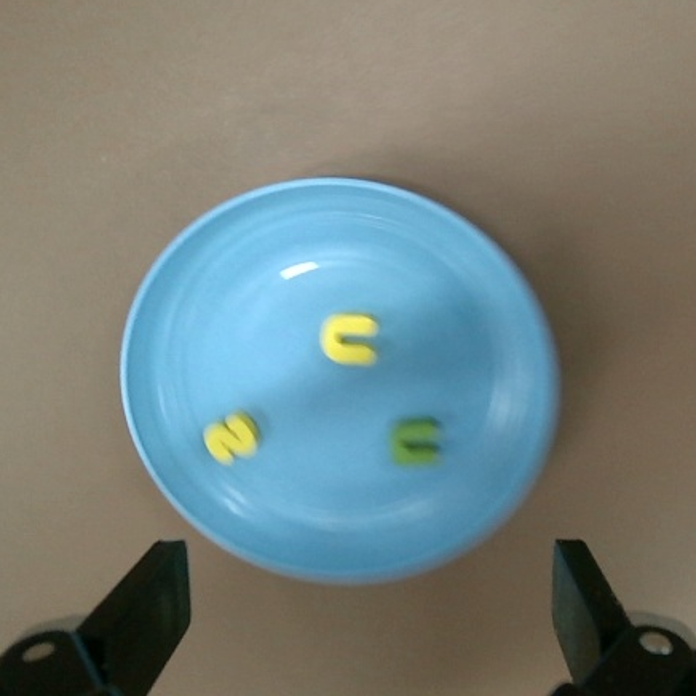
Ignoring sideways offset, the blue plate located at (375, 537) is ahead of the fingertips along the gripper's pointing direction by 14.3 centimeters.
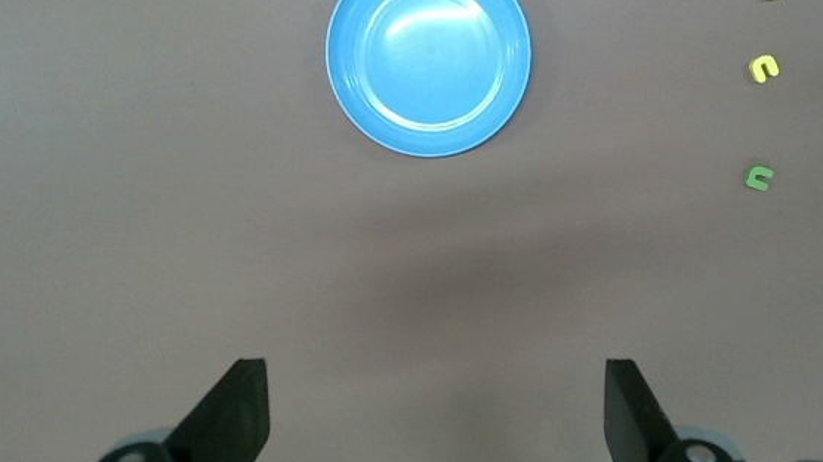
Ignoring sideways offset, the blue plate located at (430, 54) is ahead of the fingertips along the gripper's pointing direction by 41.5 centimeters.
